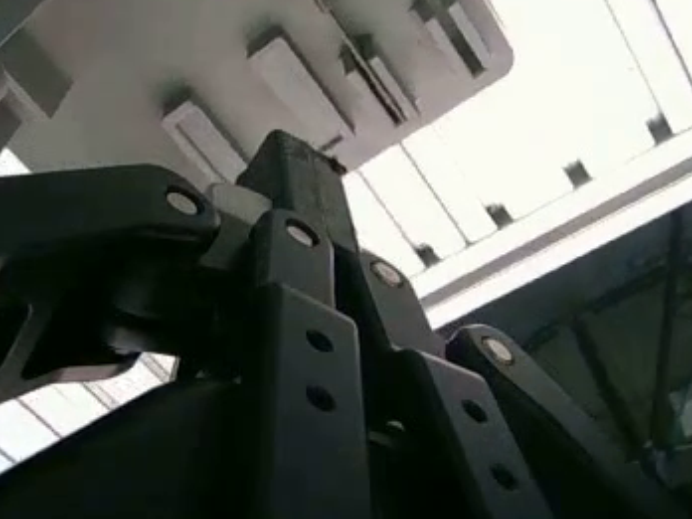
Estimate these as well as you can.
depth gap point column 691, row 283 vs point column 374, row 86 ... 43.5 inches.
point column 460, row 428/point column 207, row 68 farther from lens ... Point column 207, row 68.
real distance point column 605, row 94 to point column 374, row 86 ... 4.3 inches.
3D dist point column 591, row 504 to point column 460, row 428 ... 1.0 inches.
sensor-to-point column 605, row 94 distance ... 14.2 inches.
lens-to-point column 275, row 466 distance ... 2.9 inches.
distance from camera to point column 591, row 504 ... 4.2 inches.
